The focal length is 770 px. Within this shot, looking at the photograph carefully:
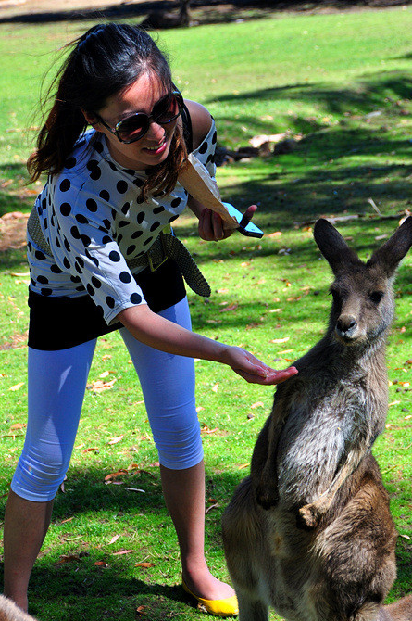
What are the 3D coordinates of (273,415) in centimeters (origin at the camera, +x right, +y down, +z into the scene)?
(23, 36, 262)

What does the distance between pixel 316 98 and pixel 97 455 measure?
846 cm

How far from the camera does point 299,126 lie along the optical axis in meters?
10.6

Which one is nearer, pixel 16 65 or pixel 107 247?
pixel 107 247

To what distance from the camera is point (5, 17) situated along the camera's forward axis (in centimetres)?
2461

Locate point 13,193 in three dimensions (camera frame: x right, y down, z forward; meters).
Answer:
(-2.05, -1.25, 8.16)

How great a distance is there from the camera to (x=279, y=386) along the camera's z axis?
2.70 metres

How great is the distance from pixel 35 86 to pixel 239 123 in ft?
16.2

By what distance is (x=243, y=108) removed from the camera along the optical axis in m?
10.8

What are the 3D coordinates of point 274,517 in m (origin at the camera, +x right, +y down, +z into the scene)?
(0.23, 0.68, 2.55)

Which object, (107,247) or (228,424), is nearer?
(107,247)

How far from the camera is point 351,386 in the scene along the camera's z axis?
2.62m

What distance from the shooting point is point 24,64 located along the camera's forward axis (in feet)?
54.1

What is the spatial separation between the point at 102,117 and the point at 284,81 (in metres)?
11.5

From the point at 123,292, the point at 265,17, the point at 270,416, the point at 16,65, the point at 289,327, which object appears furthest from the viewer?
the point at 265,17

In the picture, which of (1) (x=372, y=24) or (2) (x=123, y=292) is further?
(1) (x=372, y=24)

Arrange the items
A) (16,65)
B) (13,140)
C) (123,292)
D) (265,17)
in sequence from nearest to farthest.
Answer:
(123,292)
(13,140)
(16,65)
(265,17)

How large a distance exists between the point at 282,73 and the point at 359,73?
1.60m

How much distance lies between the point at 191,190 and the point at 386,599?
5.45 ft

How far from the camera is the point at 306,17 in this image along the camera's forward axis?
2062 centimetres

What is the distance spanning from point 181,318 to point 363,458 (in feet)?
2.59

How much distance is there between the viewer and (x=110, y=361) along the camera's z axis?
4.94 m

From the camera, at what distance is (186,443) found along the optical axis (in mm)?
2763
